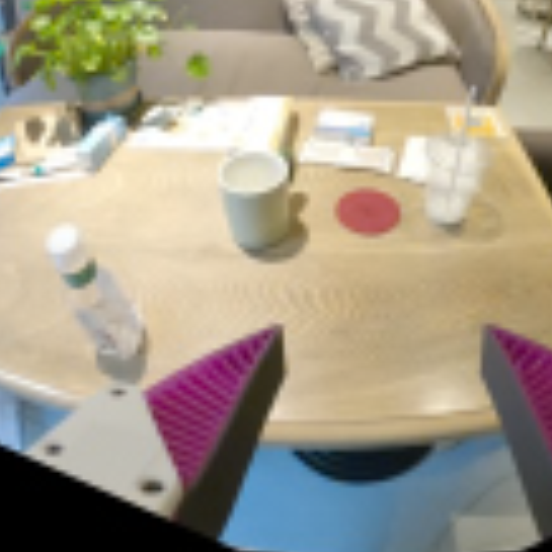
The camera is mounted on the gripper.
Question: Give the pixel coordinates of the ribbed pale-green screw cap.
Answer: I can't find the ribbed pale-green screw cap in this picture.

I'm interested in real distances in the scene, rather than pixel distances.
Question: Please estimate how far point x=194, y=291 lies from point x=468, y=286. Use a full sentence.
Answer: Point x=194, y=291 and point x=468, y=286 are 13.0 inches apart.

Question: Which is nearest the camera out of point x=341, y=179 and point x=296, y=37? Use a full sentence.
Answer: Comparing point x=341, y=179 with point x=296, y=37, the nearer to the camera is point x=341, y=179.

Question: Give a pixel on a round wooden table, and its distance along the optical axis in inches.
Answer: x=245, y=311, 20.3 inches

